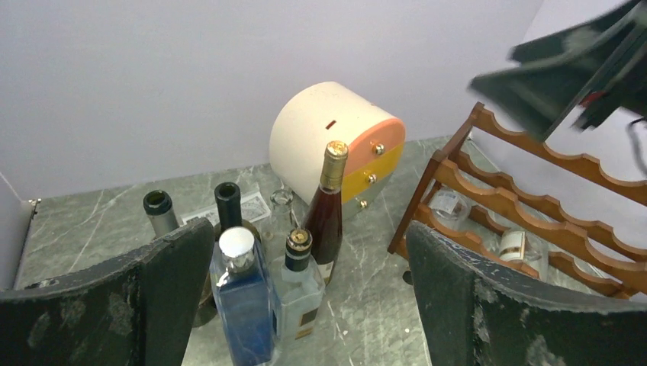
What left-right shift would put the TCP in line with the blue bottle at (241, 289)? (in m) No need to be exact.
Looks like 0.08 meters to the left.
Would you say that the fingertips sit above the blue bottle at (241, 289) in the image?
Yes.
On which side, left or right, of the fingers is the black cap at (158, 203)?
Looks like left.
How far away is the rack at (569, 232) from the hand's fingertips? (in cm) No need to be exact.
45 centimeters, roughly.
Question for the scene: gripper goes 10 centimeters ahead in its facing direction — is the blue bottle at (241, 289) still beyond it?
no
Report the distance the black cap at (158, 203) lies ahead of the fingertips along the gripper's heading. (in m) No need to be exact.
0.13 meters.
